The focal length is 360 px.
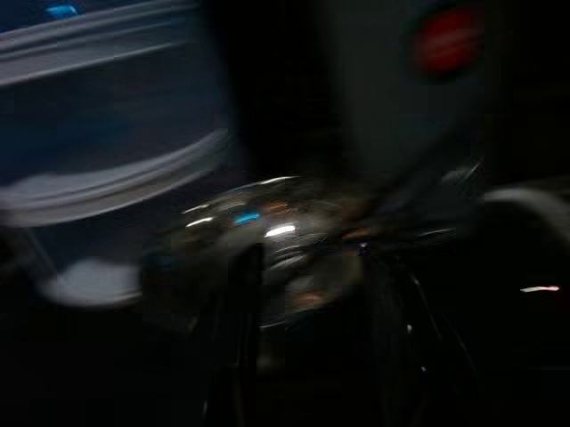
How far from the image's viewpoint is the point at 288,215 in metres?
0.279

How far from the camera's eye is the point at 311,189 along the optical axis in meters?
0.292

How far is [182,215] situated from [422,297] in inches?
9.74

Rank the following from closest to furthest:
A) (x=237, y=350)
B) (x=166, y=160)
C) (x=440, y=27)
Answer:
1. (x=237, y=350)
2. (x=440, y=27)
3. (x=166, y=160)

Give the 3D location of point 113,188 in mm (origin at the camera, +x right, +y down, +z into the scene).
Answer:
(-135, -22, 283)

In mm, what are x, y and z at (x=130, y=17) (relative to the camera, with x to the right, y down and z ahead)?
(-104, -136, 241)

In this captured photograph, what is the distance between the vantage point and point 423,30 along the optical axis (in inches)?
8.92

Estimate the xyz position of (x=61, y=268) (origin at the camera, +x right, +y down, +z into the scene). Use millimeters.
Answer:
(-220, 52, 352)

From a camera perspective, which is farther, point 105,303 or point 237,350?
point 105,303

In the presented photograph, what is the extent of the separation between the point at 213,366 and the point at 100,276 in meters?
0.330

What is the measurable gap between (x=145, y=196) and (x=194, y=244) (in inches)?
2.46

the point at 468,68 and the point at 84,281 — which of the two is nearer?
the point at 468,68

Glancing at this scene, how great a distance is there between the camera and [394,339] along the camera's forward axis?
0.256ft

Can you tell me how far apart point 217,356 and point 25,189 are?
1.014 feet

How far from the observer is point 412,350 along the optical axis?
7.0 centimetres

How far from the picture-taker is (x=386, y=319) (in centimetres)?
8.4

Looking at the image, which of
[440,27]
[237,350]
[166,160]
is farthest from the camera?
[166,160]

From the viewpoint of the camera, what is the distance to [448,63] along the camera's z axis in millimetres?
237

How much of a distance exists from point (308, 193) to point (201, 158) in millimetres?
102

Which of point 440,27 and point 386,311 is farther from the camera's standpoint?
point 440,27

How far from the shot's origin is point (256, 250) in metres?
0.098

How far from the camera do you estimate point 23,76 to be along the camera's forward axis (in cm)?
23.6
